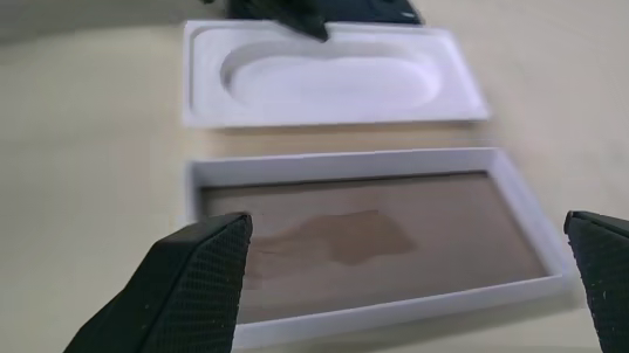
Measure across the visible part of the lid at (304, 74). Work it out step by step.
True size ≈ 19.7 cm
Endpoints: (184, 74), (471, 74)
Size in pixels = 471 − 184 = 287 px
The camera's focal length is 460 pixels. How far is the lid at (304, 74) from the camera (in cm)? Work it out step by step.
Distance from the camera = focal length × true size / size in pixels = 460 × 19.7 / 287 = 31.6 cm
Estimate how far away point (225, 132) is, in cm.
25.8
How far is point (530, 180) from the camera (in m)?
0.28
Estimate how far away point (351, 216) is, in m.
0.24
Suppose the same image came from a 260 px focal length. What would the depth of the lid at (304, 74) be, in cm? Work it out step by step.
Distance from the camera = focal length × true size / size in pixels = 260 × 19.7 / 287 = 17.8 cm
